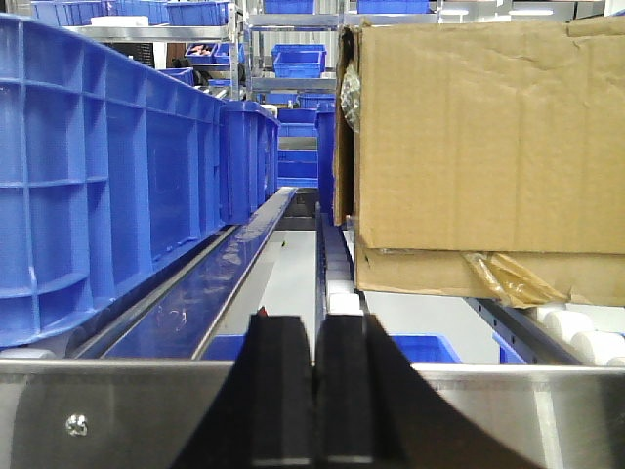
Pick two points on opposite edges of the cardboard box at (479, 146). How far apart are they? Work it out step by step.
Actual size ≈ 18.5 cm
Endpoints: (479, 23), (479, 296)
Size in the image = 296 − 23 = 273 px
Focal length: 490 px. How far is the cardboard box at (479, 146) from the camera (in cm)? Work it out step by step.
Distance from the camera = focal length × actual size / size in the image = 490 × 18.5 / 273 = 33.2 cm
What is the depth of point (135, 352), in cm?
28.0
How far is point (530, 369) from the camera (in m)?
0.214
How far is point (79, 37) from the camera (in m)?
0.267
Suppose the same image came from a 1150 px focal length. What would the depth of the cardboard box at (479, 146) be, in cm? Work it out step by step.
Distance from the camera = focal length × actual size / size in the image = 1150 × 18.5 / 273 = 77.9 cm
